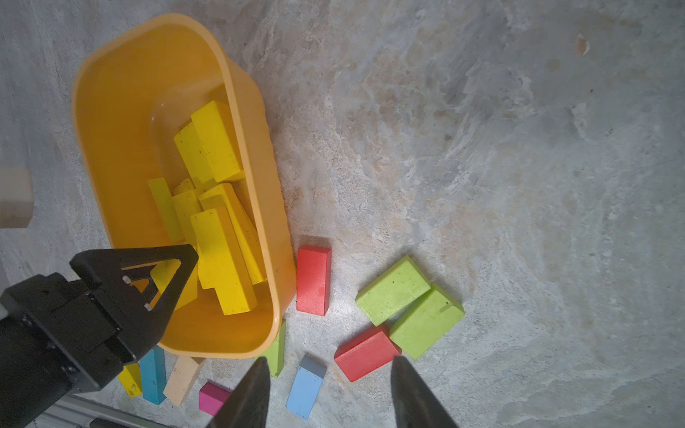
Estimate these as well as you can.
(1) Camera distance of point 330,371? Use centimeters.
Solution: 25.7 cm
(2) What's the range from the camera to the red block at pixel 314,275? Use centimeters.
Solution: 22.6 cm
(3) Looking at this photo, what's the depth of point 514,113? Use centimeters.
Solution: 18.3 cm
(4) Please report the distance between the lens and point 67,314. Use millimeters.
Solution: 132 mm
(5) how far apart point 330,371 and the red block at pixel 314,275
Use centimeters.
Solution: 10.9 cm
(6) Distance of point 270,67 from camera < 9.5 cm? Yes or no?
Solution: No
